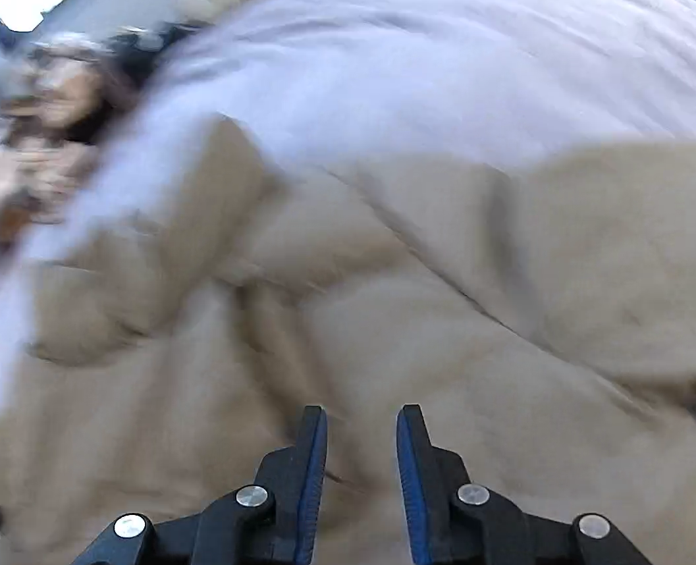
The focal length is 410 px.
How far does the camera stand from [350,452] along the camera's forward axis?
0.168 m

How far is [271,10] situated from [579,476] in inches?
29.55

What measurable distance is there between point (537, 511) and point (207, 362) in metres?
0.175

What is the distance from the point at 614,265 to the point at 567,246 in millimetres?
23

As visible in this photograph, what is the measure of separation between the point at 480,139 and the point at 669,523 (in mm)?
253

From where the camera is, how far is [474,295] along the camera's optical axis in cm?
17.9

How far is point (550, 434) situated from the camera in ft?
0.437

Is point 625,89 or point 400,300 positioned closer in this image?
point 400,300

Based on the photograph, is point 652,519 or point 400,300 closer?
point 652,519

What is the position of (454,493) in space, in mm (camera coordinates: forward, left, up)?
(73, -22, -43)

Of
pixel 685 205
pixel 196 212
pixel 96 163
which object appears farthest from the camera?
pixel 96 163

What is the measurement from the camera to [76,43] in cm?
56.0

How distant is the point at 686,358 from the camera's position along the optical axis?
119 millimetres

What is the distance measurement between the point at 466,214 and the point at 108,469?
273 millimetres

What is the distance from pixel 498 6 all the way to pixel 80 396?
550 millimetres

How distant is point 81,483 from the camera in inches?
8.45

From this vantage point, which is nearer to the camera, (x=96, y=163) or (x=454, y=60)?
(x=454, y=60)

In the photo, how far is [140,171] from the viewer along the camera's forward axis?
445 millimetres

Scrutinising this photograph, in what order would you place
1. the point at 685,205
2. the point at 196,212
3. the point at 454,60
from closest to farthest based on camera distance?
1. the point at 685,205
2. the point at 196,212
3. the point at 454,60

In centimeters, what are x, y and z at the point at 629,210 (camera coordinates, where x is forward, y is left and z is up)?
(16.1, -13.6, 3.8)

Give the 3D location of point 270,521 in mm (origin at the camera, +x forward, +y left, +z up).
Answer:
(69, 16, -47)

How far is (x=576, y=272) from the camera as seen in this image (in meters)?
0.155

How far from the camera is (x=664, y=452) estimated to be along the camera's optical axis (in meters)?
0.108
